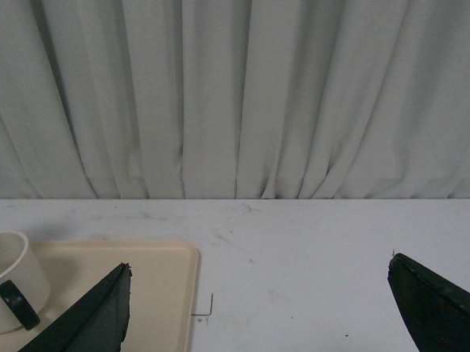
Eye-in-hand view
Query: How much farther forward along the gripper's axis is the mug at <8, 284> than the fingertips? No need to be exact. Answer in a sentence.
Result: Along the gripper's pointing direction, the mug at <8, 284> lies ahead of the fingertips by 16 centimeters.
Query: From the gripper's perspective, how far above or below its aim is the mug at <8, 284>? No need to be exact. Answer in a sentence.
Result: For the arm to point straight at the mug at <8, 284>, its up/down shift in the gripper's own frame is 17 centimeters down.
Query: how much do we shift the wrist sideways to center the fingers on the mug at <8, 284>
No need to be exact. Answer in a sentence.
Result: Measured left/right from the fingertips, the mug at <8, 284> sits 23 centimeters left.
